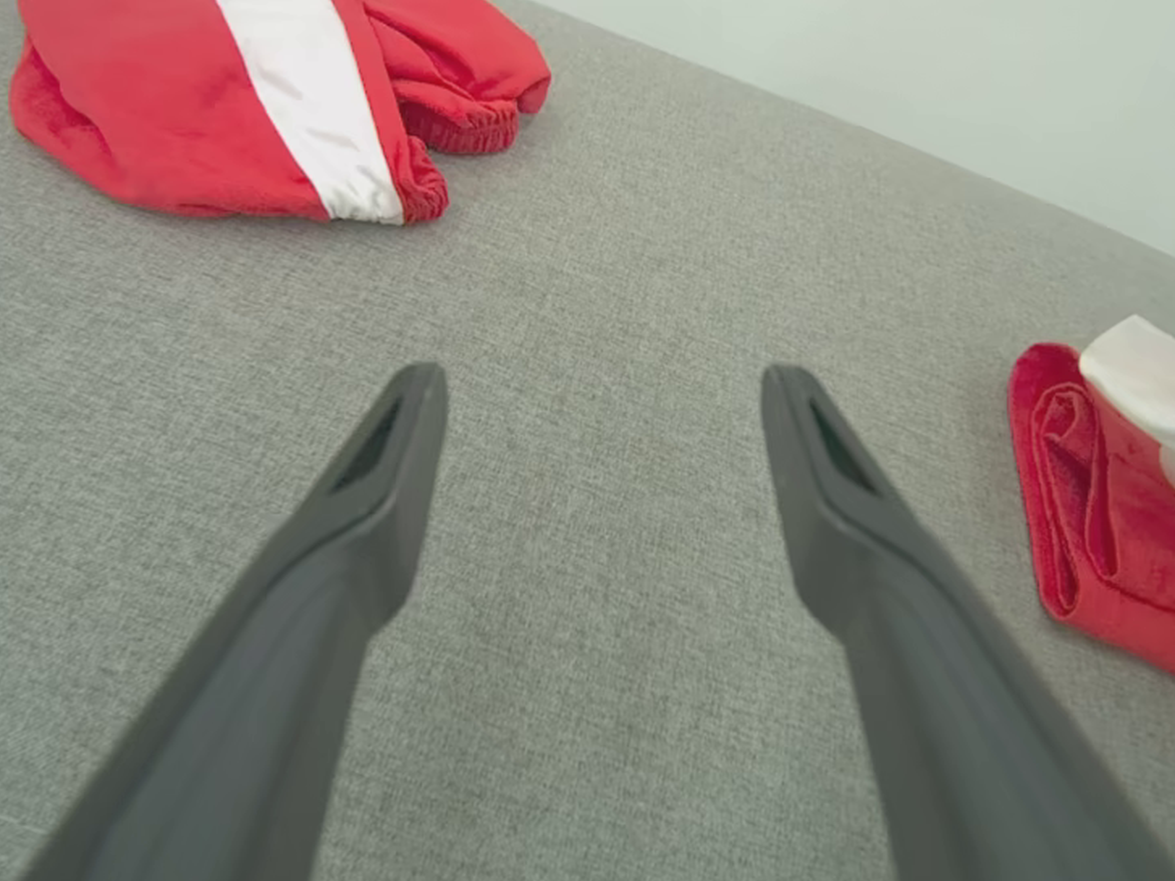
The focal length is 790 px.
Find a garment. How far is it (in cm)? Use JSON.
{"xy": [243, 86], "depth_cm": 25.6}
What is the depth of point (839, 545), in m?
0.077
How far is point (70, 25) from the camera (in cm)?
27.9
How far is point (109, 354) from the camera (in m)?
0.215
